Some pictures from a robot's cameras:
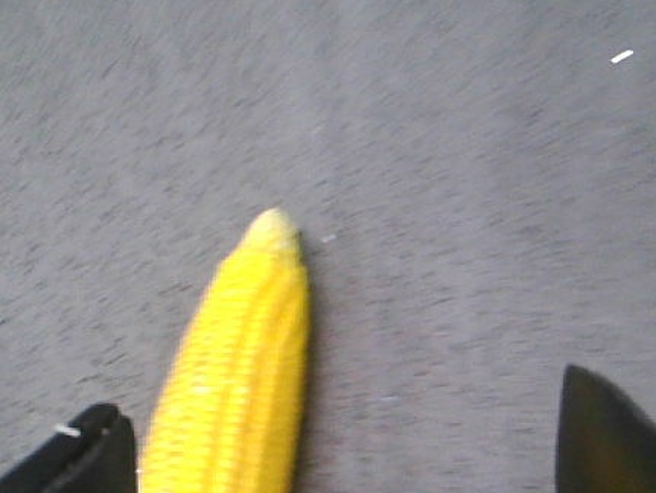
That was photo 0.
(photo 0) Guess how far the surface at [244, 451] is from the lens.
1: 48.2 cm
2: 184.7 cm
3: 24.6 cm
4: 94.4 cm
3
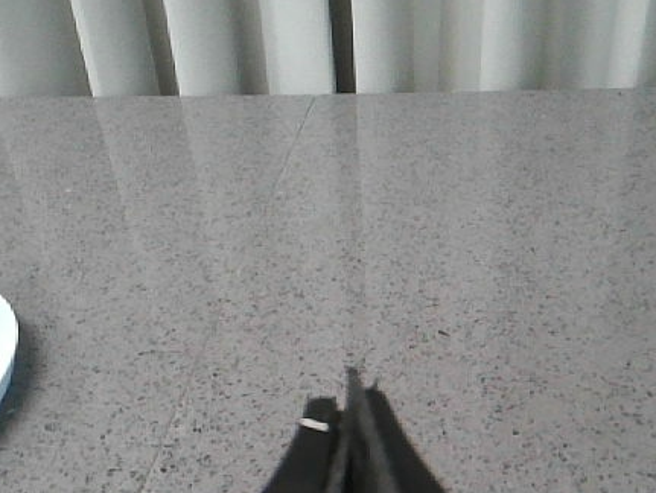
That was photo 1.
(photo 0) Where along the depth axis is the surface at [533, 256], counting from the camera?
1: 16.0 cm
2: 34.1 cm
2
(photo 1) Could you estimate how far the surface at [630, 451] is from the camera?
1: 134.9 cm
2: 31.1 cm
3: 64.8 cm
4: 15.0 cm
2
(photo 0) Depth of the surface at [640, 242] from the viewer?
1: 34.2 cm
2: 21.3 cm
1
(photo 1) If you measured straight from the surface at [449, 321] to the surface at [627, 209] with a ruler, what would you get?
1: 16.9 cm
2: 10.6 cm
1
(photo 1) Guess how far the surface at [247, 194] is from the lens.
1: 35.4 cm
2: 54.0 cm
2
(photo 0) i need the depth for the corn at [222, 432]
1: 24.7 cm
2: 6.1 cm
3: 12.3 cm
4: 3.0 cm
1
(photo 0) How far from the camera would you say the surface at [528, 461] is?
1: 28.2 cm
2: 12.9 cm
1
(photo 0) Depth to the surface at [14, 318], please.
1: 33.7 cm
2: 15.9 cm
1
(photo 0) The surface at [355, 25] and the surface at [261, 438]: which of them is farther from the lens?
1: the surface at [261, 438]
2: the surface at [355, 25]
2
